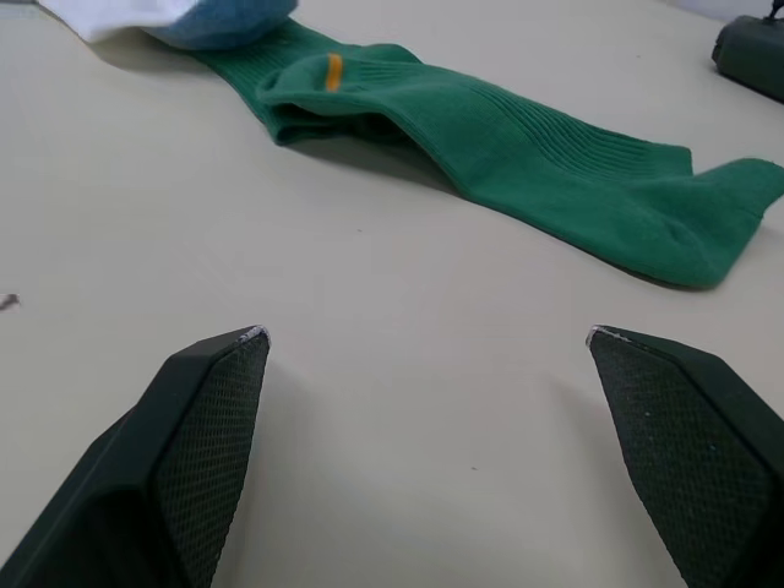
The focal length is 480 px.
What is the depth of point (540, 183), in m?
0.189
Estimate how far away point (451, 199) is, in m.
0.182
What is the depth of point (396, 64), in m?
0.218
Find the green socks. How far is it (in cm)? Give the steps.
Position in the image: (490, 141)
Edge pixels: (204, 63), (754, 234)
Apparent size = √((754 - 204)² + (234 - 63)²) = 576 px
Actual size ≈ 24.3 cm
Distance = focal length · actual size / apparent size = 480 · 24.3 / 576 = 20.2 cm
